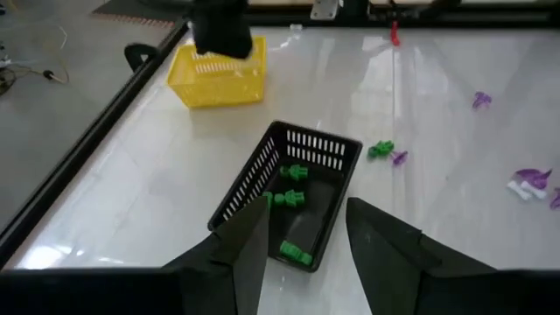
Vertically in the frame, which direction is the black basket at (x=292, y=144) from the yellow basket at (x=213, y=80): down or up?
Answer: down
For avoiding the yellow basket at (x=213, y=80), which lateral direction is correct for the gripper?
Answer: right
